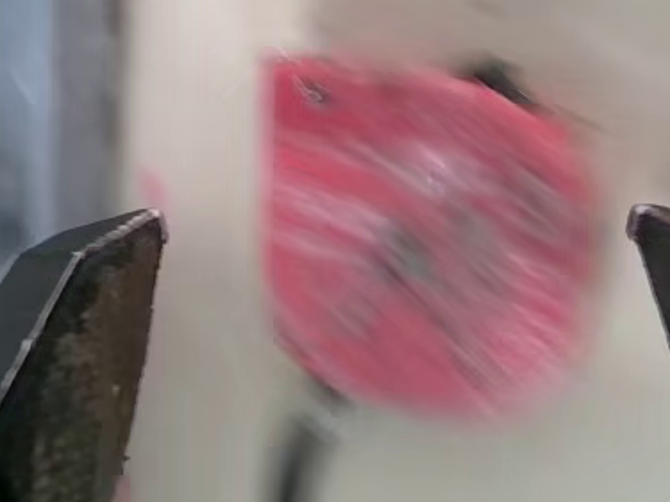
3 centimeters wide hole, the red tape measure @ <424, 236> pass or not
No
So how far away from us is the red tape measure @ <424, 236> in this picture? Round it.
10 centimeters or so.
